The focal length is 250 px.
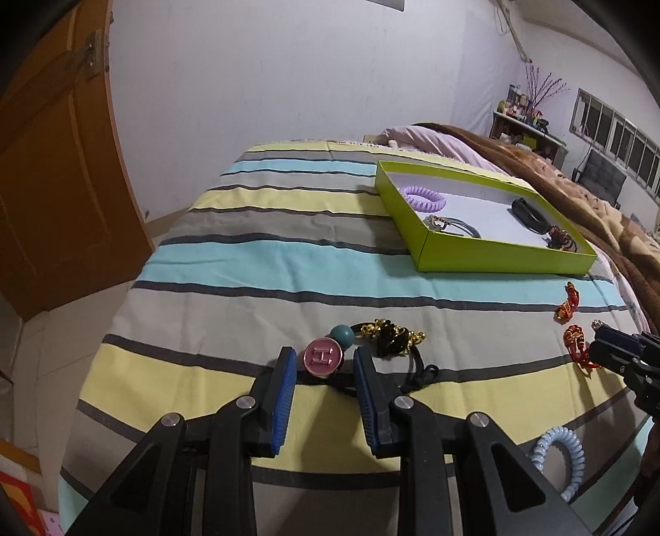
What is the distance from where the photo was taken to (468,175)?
26.8 centimetres

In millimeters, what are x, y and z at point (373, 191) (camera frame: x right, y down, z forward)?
(52, -107, 265)

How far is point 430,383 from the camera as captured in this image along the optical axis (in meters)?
0.120

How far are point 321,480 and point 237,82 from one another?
127.1cm

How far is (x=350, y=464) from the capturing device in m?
0.092

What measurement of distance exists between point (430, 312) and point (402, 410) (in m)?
0.094

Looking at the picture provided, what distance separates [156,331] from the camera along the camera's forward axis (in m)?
0.130

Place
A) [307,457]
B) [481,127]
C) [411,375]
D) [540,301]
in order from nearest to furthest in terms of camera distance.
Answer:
[307,457] < [411,375] < [540,301] < [481,127]

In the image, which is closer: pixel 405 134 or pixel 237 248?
pixel 237 248

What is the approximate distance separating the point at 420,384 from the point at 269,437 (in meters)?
0.084

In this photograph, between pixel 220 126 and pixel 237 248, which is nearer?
pixel 237 248

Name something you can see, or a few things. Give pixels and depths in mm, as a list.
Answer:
- gold-and-black charm (390,339): 129 mm
- pink button (324,356): 122 mm

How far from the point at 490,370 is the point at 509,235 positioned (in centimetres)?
18.4

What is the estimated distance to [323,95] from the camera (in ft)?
3.295

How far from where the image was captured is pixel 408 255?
0.190 m

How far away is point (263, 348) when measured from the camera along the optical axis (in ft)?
0.427

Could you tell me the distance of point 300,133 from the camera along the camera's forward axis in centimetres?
111.2

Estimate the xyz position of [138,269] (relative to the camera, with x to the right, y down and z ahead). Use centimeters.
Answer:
(-76.7, -7.6, 82.2)
